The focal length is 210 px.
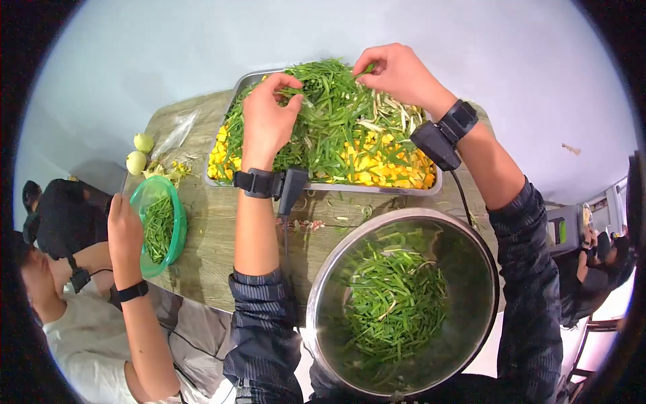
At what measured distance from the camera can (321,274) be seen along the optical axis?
0.837ft

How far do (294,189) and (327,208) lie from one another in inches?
4.93

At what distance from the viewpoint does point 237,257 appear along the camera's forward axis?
0.895 ft

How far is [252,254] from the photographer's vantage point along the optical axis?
26.7cm

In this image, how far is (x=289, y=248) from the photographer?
37.8cm

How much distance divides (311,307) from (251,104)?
0.891 ft

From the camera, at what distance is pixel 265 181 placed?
10.04 inches

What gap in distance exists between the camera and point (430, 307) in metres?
0.31

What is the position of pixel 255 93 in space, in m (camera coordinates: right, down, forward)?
(-0.095, -0.145, 0.231)

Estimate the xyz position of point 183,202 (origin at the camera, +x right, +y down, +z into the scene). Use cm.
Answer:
(-35.7, -0.5, 42.2)

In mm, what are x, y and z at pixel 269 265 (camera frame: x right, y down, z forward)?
(-84, 89, 283)

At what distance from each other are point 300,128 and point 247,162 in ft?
0.49

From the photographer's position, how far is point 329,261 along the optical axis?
0.26 metres

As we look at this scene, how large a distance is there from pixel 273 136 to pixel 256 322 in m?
0.26

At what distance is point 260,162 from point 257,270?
0.487 feet

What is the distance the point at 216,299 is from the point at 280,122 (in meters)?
0.37

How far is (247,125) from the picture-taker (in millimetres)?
245

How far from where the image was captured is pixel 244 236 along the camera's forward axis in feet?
0.86
